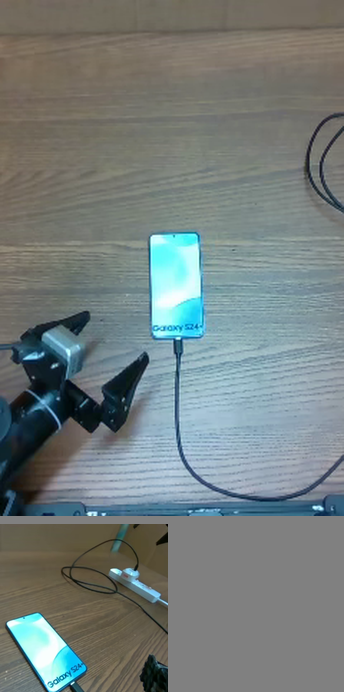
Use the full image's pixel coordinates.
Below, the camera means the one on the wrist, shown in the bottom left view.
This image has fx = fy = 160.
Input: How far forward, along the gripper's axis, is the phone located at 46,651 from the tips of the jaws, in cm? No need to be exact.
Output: Around 14 cm forward.
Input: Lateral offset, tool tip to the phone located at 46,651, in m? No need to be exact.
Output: About 0.04 m left.
